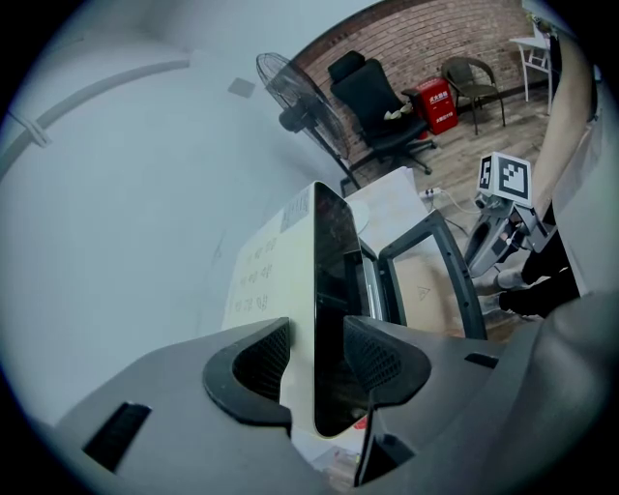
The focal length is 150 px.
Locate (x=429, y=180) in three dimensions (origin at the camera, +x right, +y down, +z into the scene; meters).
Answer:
(1.086, -0.616, 1.070)

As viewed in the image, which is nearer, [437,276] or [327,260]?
[327,260]

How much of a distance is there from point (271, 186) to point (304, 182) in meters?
0.381

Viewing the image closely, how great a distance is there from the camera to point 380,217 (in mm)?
411

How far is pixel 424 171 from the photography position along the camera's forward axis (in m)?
1.136

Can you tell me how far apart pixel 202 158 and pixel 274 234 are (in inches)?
27.72

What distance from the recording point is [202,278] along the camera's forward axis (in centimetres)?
40.6

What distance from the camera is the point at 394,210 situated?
38.7 centimetres

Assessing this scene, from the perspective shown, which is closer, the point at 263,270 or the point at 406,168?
the point at 263,270

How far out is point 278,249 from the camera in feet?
0.450

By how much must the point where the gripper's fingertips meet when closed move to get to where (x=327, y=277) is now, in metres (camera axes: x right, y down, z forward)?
(0.003, -0.029, 0.000)

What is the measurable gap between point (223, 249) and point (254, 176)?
18.20 inches

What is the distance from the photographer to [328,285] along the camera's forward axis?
0.108 meters

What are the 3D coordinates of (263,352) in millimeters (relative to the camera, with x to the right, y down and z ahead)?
(-25, 53, 62)

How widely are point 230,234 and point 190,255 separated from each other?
6.93 inches

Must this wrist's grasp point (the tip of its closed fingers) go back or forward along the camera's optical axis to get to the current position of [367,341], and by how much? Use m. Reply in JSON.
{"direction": "back", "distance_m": 0.043}

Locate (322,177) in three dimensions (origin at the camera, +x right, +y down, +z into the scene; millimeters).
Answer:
(102, -706, 1403)

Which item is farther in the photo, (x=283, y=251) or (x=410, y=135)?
(x=410, y=135)

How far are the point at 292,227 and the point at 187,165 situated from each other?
67.0 centimetres

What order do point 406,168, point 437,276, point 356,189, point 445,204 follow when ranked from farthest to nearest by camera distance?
point 356,189 > point 445,204 > point 406,168 > point 437,276

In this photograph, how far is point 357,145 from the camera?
1503mm

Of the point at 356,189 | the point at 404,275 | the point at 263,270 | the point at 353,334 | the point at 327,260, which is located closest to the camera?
the point at 353,334

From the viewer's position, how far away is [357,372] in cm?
7.3

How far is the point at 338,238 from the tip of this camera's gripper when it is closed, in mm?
72

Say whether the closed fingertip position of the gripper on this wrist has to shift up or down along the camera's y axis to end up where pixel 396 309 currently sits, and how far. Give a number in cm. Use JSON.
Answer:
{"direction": "down", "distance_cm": 8.3}

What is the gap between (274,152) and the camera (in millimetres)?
941

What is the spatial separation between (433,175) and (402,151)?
1.422 ft
